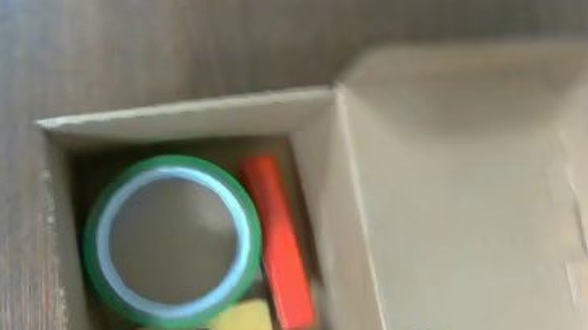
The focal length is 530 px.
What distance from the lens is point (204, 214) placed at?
32.7 cm

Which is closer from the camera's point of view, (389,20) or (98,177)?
(98,177)

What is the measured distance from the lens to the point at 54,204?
0.757 feet

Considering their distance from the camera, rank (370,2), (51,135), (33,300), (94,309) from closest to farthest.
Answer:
(51,135) → (94,309) → (33,300) → (370,2)

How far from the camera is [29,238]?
0.308 metres

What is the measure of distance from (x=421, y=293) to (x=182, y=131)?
0.154 metres

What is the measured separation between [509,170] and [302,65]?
0.155 m

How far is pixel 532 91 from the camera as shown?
0.280 m

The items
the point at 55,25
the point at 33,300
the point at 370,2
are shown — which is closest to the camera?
the point at 33,300

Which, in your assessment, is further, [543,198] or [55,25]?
[55,25]

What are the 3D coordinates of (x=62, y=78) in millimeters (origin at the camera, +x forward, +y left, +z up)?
(323, 139, 52)

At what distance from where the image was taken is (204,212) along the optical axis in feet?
1.074

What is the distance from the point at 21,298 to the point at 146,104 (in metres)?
0.132

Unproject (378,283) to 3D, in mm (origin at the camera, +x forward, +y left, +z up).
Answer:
(244, -40, -55)

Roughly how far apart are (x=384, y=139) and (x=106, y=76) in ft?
0.593

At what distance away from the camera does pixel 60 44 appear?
0.325 m

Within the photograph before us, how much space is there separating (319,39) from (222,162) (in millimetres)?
110

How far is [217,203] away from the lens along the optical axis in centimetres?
33.0

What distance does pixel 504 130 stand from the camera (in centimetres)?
27.6

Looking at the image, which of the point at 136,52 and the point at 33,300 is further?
the point at 136,52

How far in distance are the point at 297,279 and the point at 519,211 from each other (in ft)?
0.416

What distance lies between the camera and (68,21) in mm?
328

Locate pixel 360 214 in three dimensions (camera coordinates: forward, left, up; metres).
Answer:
(0.247, -0.032, -0.023)
